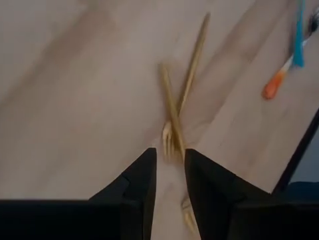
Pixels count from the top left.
- The gold forks near (175, 112) closer than 19 cm to the fingertips? True or false?
- True
